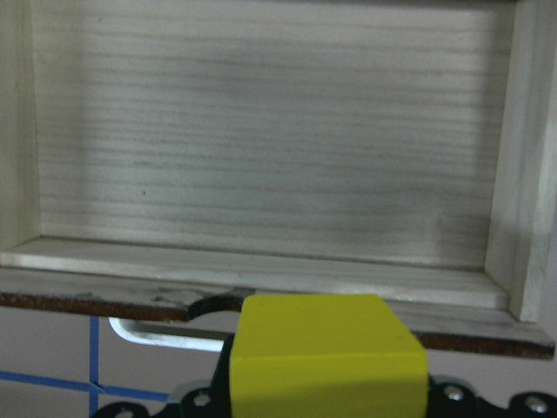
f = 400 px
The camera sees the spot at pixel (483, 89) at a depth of 0.232 m.
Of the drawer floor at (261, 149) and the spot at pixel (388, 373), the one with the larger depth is the drawer floor at (261, 149).
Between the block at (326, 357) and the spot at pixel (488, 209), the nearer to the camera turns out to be the block at (326, 357).
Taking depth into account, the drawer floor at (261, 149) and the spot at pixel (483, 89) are 0.133 m apart.
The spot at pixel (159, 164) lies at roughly 0.252 m from the camera.
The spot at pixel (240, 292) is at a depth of 0.218 m.
